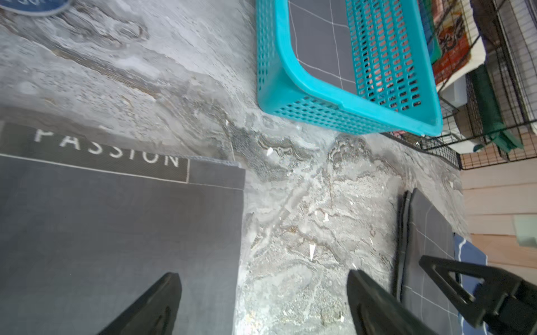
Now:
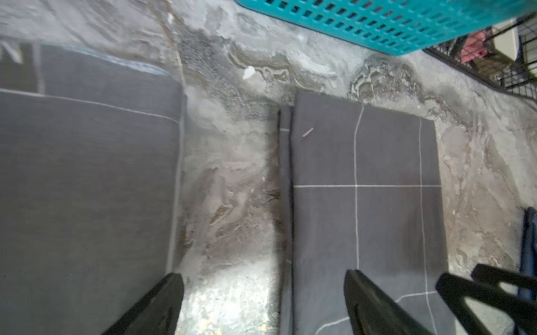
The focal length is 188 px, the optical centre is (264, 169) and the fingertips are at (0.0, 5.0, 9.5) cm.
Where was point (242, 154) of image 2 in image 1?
[267, 203]
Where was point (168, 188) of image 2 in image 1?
[239, 228]
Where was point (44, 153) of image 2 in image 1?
[187, 212]
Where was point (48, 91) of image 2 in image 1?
[190, 181]
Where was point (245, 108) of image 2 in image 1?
[268, 173]
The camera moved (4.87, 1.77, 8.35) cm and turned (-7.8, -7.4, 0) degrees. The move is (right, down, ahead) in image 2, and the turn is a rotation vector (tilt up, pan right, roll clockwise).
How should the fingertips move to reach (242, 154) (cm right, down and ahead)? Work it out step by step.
Match in image 1: (267, 203)
Lens distortion: small
With the camera's turn undone = (267, 203) rotated by (7.8, 7.4, 0) degrees = (291, 177)
Parallax in x = 291 - 242 = 49 px
Pixels from centre = 291 - 264 = 27 px
Depth = (focal length * move right - pixels from centre * move ahead) / parallax = (188 * 4.87 - 27 * 8.35) / 49 = (915.56 - 225.45) / 49 = 690.11 / 49 = 14.1 cm
Right of the camera = (x - centre x) * depth / focal length = (242 - 264) * 14.1 / 188 = -1.6 cm
Down from the camera = (y - centre y) * depth / focal length = (154 - 169) * 14.1 / 188 = -1.1 cm
Offset = (right, down, depth) - fingertips = (-1.6, -1.1, 14.1) - (0.0, 5.0, 9.5) = (-1.6, -6.1, 4.6) cm
Between the fingers? no
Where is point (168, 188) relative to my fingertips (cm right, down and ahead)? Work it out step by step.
Match in image 1: (239, 228)
Lens distortion: small
With the camera's turn undone = (239, 228) rotated by (7.8, 7.4, 0) degrees = (264, 200)
Parallax in x = 264 - 168 = 96 px
Pixels from centre = 264 - 264 = 0 px
Depth = (focal length * move right - pixels from centre * move ahead) / parallax = (188 * 4.87 - 0 * 8.35) / 96 = (915.56 - 0) / 96 = 915.56 / 96 = 9.5 cm
Right of the camera = (x - centre x) * depth / focal length = (168 - 264) * 9.5 / 188 = -4.9 cm
Down from the camera = (y - centre y) * depth / focal length = (188 - 169) * 9.5 / 188 = 1.0 cm
Offset = (right, down, depth) - fingertips = (-4.9, 1.0, 9.5) - (0.0, 5.0, 9.5) = (-4.9, -4.0, 0.0) cm
Between the fingers? no
